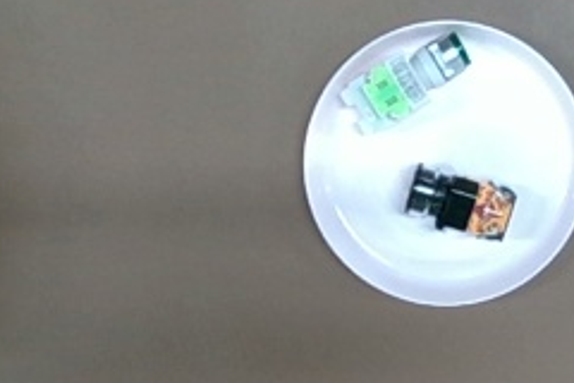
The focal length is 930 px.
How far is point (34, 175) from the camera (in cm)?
63.3
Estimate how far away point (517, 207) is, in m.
0.616
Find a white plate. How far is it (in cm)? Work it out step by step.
Position in the image: (503, 123)
Edge pixels: (447, 22), (447, 305)
Span in the image = 305 - 22 = 283 px
Actual span ≈ 18.4 cm
Distance = focal length × actual span / span in the image = 930 × 18.4 / 283 = 60.5 cm
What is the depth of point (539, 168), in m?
0.613
